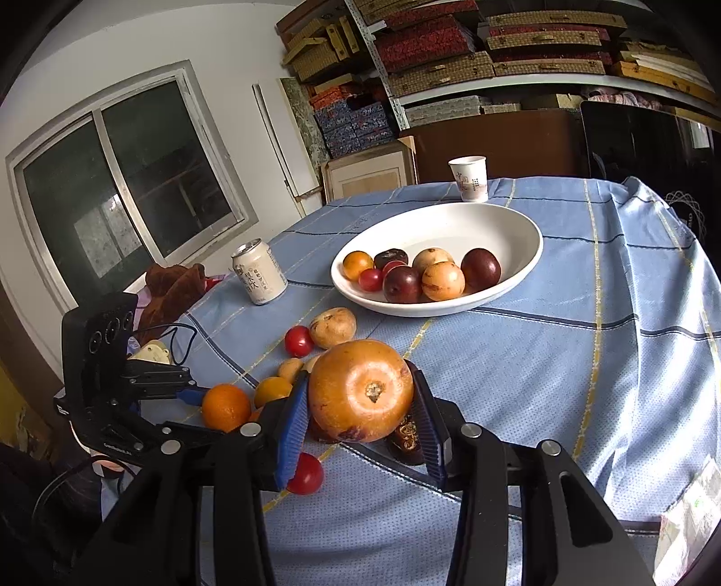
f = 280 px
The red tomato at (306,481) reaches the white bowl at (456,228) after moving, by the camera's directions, 174mm right, 224mm up and 236mm forward.
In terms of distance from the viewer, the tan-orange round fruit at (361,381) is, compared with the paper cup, closer.
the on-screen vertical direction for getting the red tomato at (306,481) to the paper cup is up
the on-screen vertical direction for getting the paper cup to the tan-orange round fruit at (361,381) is down
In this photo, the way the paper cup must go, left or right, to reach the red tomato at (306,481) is left.
